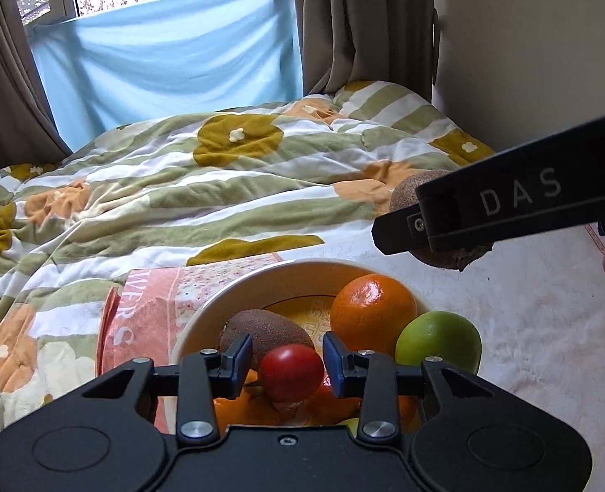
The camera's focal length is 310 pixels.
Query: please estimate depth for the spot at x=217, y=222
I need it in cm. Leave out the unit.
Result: 63.6
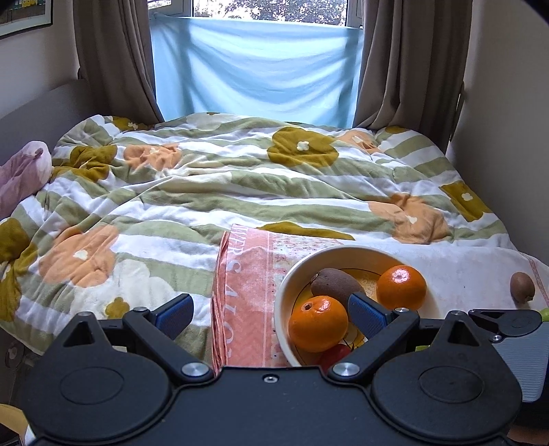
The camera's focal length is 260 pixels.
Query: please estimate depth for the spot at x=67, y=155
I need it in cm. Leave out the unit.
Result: 75.4
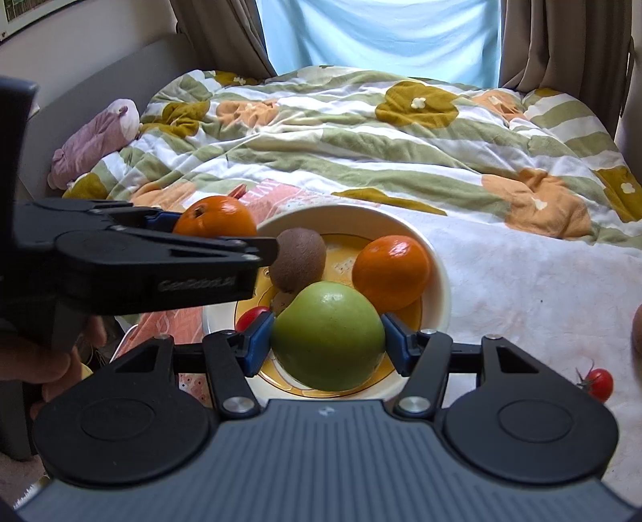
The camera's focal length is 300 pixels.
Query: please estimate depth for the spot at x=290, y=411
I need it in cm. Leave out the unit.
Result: 5.6
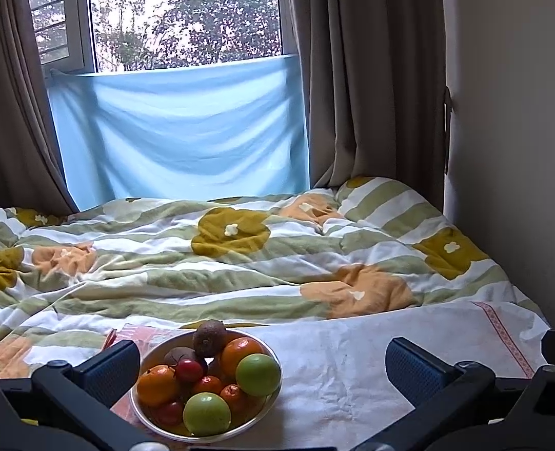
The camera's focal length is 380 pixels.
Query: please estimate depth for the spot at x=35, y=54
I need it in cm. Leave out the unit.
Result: 128.5
